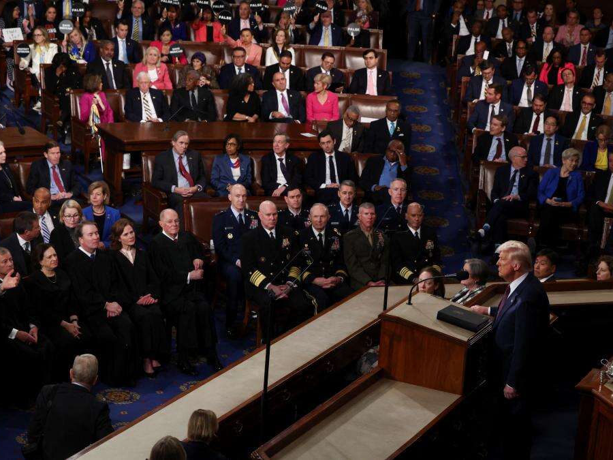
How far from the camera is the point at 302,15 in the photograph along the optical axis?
12433 millimetres

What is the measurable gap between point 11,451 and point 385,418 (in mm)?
2286

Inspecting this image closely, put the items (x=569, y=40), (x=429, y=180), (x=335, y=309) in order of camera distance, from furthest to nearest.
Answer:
1. (x=569, y=40)
2. (x=429, y=180)
3. (x=335, y=309)

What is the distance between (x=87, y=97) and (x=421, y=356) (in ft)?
19.5

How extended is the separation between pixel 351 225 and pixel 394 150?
126cm

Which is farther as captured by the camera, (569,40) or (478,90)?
(569,40)

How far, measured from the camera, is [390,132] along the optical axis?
30.2ft

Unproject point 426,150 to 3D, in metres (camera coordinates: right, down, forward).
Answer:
(1.38, -0.92, 10.50)

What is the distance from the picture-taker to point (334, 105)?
9.89 metres

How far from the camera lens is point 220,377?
15.5 feet

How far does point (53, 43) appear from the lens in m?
10.6

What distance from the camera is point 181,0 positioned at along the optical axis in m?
11.9

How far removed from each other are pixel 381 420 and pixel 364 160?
4.67 metres

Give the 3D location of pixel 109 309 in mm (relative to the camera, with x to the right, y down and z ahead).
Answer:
(-1342, 542, 6144)

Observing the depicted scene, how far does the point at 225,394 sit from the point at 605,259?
3.32m

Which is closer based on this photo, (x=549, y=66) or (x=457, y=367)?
(x=457, y=367)

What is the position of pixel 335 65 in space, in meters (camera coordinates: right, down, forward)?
(0.36, -2.05, 11.34)

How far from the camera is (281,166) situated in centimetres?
839

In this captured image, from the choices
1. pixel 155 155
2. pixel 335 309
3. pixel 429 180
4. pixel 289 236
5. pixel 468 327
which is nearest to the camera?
pixel 468 327

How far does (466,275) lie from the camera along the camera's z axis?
14.5 feet

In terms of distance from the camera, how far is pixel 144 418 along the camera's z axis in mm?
4284

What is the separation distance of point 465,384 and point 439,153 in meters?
6.26
